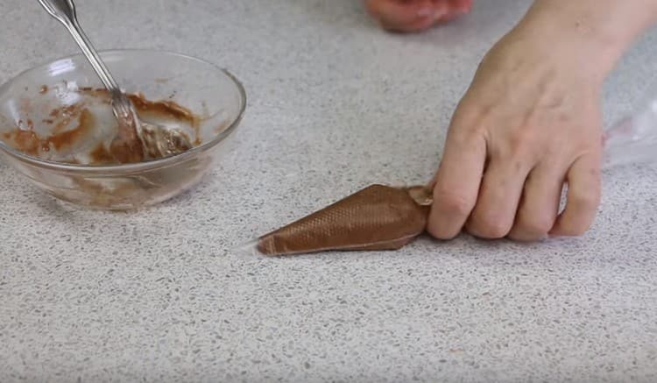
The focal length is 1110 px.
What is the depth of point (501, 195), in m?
0.507
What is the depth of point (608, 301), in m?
0.492
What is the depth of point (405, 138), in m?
0.604
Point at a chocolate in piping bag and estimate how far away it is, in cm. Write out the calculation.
Pixel: (355, 223)
Edge pixels: (257, 248), (430, 204)
Apparent size = sqrt((430 - 257)^2 + (248 - 204)^2) = 179 px
Physical size: about 8.3 cm
Distance = focal length * physical size / apparent size = 1110 * 8.3 / 179 = 51.5 cm
